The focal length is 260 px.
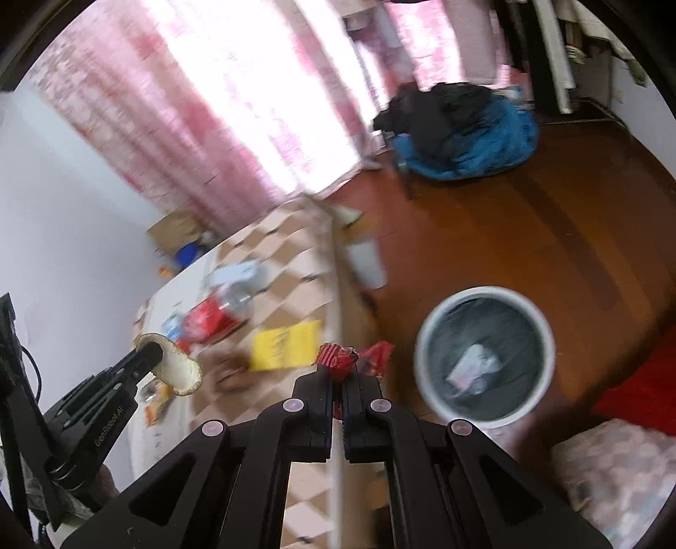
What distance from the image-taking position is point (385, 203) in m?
0.96

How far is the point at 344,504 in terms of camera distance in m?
0.20

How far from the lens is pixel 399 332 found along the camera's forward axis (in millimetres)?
718

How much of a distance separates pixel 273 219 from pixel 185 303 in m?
0.25

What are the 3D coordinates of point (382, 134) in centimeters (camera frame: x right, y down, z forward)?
(19.2, -62.5, 93.2)

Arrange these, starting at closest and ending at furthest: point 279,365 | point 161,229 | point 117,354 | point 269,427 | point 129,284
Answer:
point 269,427 → point 279,365 → point 117,354 → point 129,284 → point 161,229

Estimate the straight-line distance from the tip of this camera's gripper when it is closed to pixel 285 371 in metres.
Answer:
0.20

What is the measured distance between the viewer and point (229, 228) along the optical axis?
40.02 inches

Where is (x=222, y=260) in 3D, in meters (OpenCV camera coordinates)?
(-0.218, -0.052, 0.472)

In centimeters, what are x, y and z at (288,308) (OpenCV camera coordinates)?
(-6.4, 2.9, 35.0)

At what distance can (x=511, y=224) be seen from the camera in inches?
27.74

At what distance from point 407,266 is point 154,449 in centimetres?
82.5

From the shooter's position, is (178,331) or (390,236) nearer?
(178,331)

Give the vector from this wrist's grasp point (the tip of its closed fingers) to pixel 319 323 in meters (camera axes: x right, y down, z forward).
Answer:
(-0.020, 0.008, 0.186)

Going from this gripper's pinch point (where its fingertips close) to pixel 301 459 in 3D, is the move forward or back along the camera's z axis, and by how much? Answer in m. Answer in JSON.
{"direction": "back", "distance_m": 0.060}

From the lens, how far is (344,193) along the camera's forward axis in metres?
1.08

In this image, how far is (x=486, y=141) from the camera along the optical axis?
2.212 feet

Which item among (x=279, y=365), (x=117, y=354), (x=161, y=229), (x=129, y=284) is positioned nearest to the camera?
(x=279, y=365)

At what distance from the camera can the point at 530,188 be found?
2.362ft

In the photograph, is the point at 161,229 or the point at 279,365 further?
the point at 161,229

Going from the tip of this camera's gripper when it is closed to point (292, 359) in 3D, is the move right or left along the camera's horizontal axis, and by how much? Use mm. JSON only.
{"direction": "left", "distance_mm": 52}

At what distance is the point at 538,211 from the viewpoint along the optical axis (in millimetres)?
674

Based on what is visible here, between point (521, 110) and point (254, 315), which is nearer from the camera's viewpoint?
point (254, 315)

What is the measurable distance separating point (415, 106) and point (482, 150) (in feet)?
0.90

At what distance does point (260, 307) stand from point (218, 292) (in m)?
0.07

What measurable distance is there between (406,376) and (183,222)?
111.0 centimetres

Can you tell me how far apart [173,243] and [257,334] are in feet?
3.46
